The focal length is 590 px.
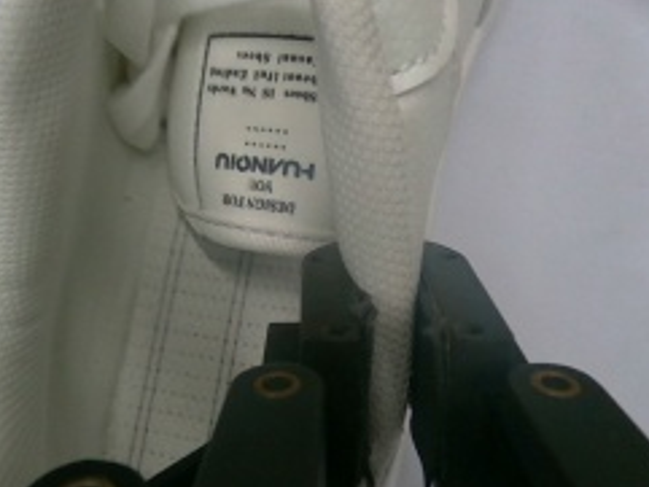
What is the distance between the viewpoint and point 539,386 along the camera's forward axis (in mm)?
68

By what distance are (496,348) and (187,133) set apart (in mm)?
90

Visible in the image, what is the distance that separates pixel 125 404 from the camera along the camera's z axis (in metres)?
0.147

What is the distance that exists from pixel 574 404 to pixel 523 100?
0.418 feet

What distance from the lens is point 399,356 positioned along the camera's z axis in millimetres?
91

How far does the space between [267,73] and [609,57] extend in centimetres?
10.6

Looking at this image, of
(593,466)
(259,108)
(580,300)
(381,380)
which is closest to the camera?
(593,466)

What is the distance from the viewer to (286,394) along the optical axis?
0.068 m

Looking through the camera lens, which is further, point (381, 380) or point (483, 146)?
point (483, 146)

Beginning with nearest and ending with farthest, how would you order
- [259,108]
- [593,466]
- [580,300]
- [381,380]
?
1. [593,466]
2. [381,380]
3. [259,108]
4. [580,300]

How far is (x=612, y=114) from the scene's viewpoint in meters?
0.167

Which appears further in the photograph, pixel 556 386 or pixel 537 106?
pixel 537 106

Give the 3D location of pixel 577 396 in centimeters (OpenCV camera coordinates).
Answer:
(2.9, 1.8, 6.6)

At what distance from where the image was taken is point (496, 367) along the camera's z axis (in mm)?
75

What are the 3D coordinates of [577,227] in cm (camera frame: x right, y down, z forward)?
(7.0, -0.4, 16.2)

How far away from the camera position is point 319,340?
0.077 m

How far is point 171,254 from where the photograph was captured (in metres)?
0.153

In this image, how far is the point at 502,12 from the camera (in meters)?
0.180

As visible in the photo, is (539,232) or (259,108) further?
(539,232)

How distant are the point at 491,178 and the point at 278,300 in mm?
71

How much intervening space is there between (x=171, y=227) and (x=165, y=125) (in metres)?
0.026

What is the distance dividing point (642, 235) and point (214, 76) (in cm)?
12.0

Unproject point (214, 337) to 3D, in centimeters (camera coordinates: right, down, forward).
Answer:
(-2.9, 2.4, 15.1)
